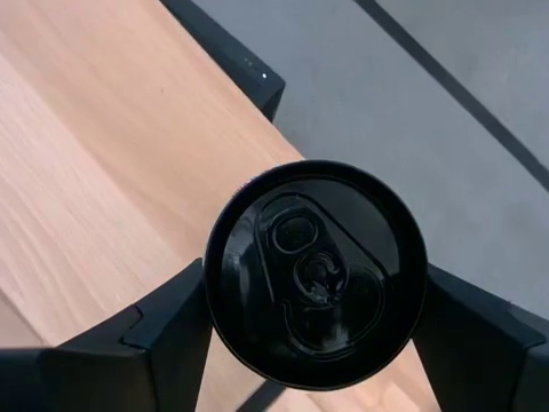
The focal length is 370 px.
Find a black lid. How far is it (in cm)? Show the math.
Pixel: (316, 262)
Endpoints: (273, 379), (357, 169)
Size in pixels = sqrt((357 - 273)^2 + (379 - 169)^2) = 226 px
Real size ≈ 5.4 cm
Distance = focal length * real size / size in pixels = 370 * 5.4 / 226 = 8.8 cm
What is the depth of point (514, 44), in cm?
154.1
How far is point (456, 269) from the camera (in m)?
1.294
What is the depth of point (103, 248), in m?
0.231
